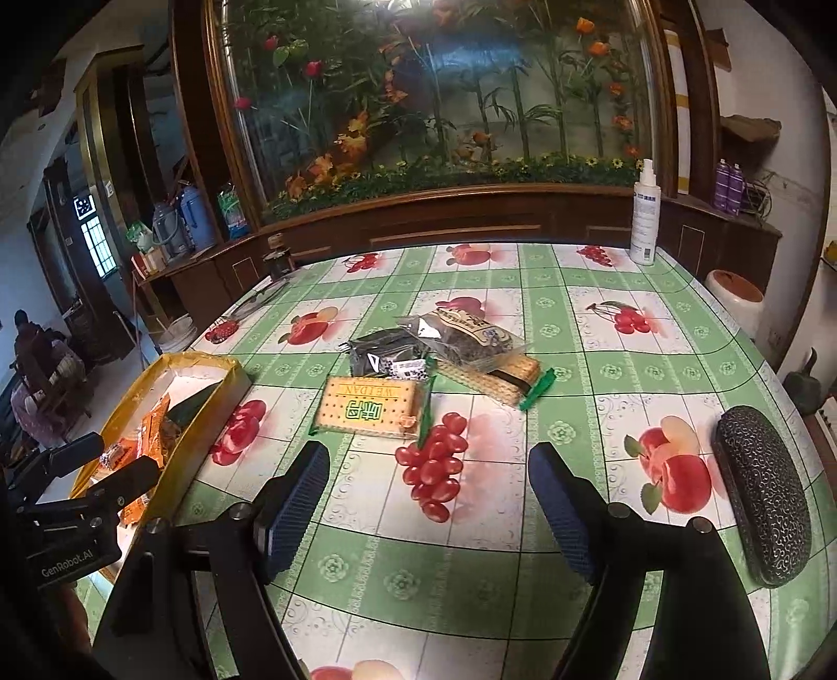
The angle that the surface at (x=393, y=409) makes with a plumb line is 69 deg.
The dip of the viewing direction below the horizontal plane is 35 deg.
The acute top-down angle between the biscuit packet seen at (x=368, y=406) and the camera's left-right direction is 12 deg.
